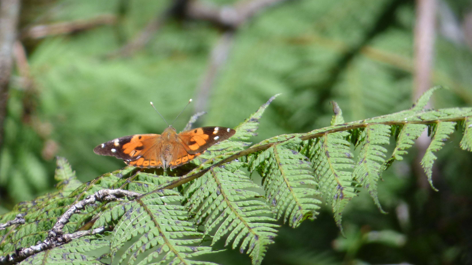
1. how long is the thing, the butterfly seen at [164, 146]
62 millimeters
